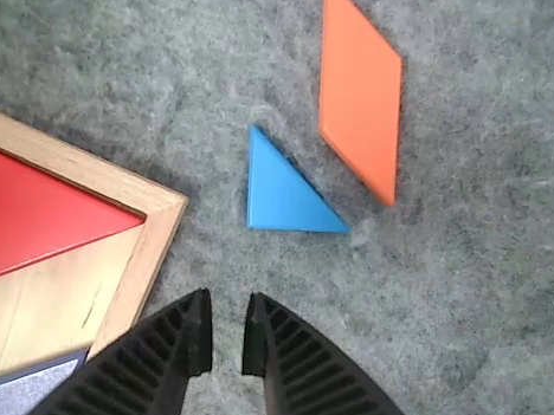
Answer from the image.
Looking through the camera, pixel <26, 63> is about 18 centimeters away.
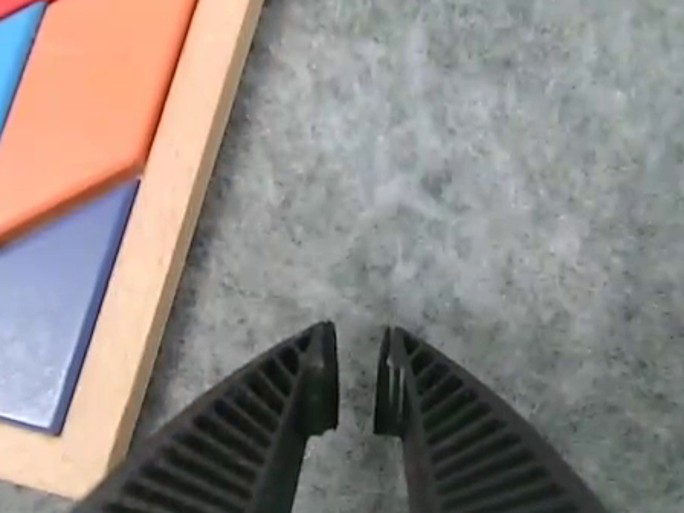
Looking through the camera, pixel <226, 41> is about 13 centimeters away.
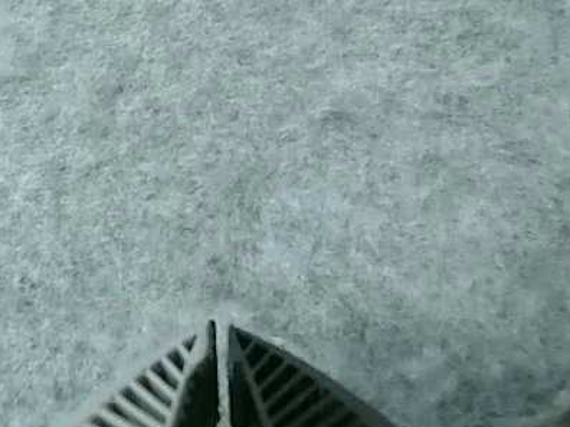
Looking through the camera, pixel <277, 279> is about 18 centimeters away.
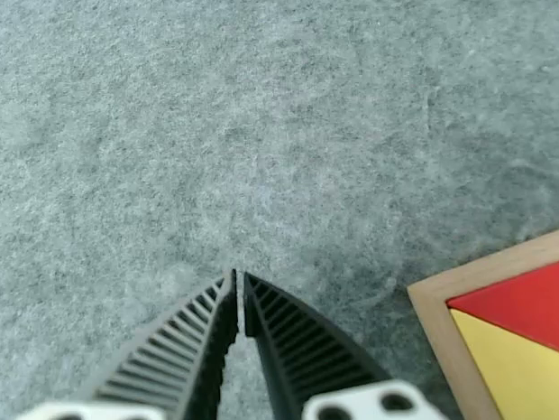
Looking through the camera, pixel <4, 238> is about 21 centimeters away.
